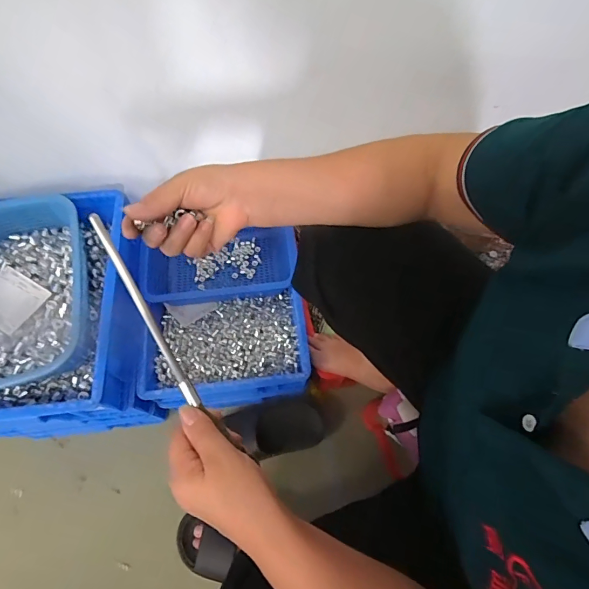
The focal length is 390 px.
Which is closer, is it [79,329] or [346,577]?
[346,577]

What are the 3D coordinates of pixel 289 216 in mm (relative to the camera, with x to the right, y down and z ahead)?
(-5, -80, 395)

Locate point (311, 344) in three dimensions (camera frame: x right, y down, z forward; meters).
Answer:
(0.033, 0.099, 0.756)

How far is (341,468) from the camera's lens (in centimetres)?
83.5

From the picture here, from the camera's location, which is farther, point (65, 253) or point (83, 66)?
point (65, 253)

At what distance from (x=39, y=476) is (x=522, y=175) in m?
0.989

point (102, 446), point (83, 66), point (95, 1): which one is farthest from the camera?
point (102, 446)

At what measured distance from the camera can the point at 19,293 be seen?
646 millimetres

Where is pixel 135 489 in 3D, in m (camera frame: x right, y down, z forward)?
(-0.328, 0.401, 0.794)

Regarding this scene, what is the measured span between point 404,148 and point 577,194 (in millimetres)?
181

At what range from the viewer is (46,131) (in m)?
0.659

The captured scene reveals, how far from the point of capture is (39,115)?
636 millimetres

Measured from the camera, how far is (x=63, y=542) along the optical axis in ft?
2.466

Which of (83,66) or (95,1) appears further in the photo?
(83,66)

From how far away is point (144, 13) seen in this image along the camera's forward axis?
0.553 m

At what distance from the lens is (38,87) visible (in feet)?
1.990

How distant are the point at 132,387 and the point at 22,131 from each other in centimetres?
46.9

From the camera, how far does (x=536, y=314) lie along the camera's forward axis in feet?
0.843

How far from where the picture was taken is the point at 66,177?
0.724 m

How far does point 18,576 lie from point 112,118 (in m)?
0.862

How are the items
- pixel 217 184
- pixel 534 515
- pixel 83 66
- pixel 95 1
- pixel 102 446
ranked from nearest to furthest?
pixel 534 515, pixel 217 184, pixel 95 1, pixel 83 66, pixel 102 446

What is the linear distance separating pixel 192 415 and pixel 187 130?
21.23 inches

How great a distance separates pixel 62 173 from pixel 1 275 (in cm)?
21.3
